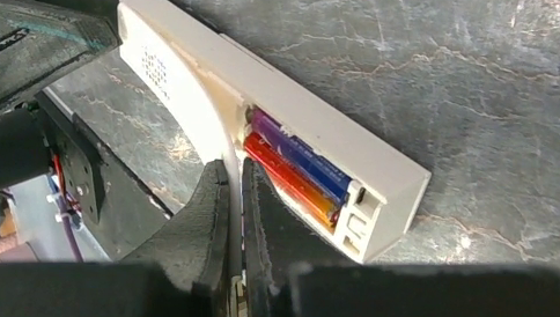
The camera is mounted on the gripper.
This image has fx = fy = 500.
**Not the pixel distance, the real one: how far is the spot at pixel column 34, row 86 from the spot at pixel column 227, row 258?**
About 161 mm, straight-line.

**The spot at pixel column 34, row 86 and the spot at pixel column 24, row 131: which is further from the camera?**
That would be the spot at pixel column 24, row 131.

**I need to know which of the spot at pixel column 390, row 53 and the spot at pixel column 227, row 258 is farther from the camera.**
The spot at pixel column 390, row 53 sits farther back.

**Which one is closer up, the spot at pixel column 124, row 34 or the spot at pixel column 455, row 133?**
The spot at pixel column 455, row 133 is nearer.

**Using depth, how far is the spot at pixel column 390, row 53 from the spot at pixel column 24, row 131?**
353 mm or so.

**camera to the spot at pixel column 493, row 259 distance pls**
146 mm, roughly.

